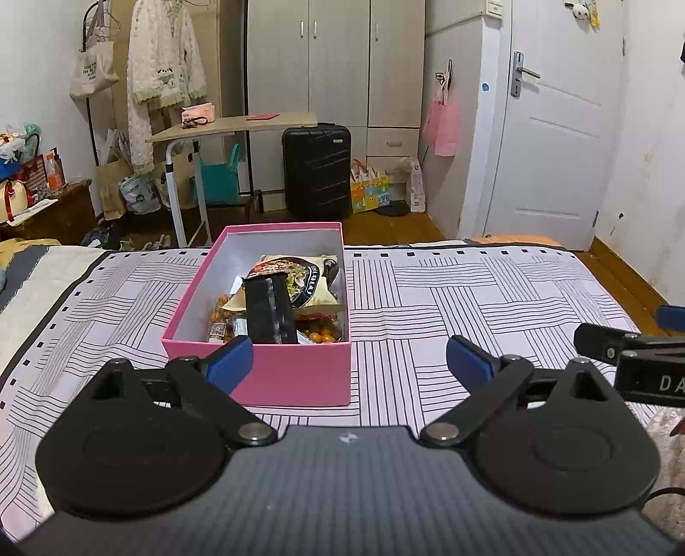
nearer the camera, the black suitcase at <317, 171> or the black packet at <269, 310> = black packet
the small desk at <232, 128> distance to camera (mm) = 900
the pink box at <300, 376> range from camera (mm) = 314
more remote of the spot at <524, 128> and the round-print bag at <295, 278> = spot at <524, 128>
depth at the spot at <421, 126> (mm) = 1800
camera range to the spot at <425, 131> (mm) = 1665
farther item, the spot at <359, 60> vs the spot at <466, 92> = spot at <359, 60>
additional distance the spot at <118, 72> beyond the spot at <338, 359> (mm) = 851
